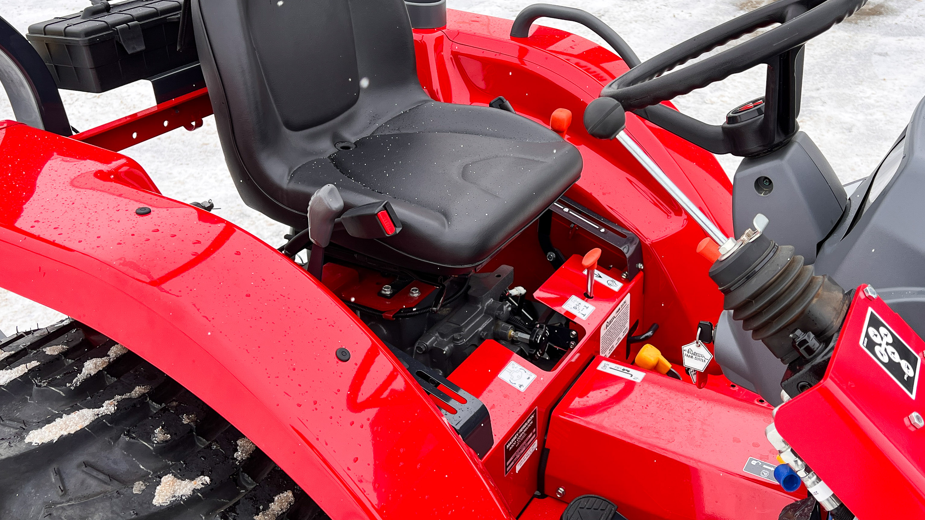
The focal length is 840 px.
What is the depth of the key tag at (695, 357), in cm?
158.0
